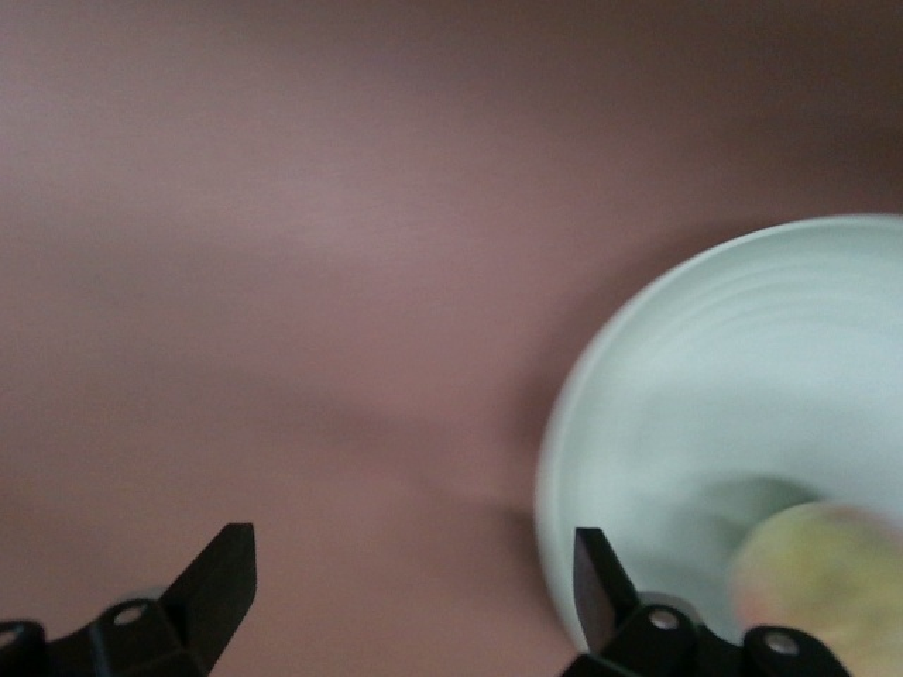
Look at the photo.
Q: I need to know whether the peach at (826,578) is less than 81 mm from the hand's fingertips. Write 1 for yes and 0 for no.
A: 0
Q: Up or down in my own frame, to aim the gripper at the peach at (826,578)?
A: For pointing at the peach at (826,578), the required vertical shift in the gripper's own frame is down.
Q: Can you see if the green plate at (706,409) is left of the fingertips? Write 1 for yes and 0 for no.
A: 0
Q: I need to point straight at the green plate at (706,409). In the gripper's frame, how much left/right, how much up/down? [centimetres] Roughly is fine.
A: You'd move 12 cm to the right and 2 cm up.
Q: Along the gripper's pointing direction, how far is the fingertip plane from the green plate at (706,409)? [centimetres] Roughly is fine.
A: 7 cm along the approach axis.
